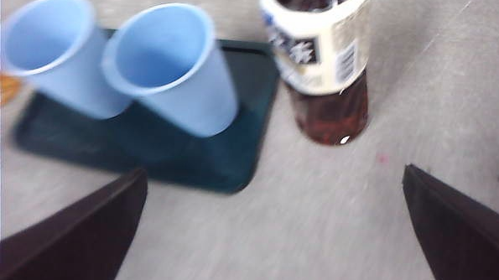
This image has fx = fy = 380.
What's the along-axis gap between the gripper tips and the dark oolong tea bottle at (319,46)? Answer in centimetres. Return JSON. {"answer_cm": 9.6}
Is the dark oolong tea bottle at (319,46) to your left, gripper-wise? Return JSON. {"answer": false}
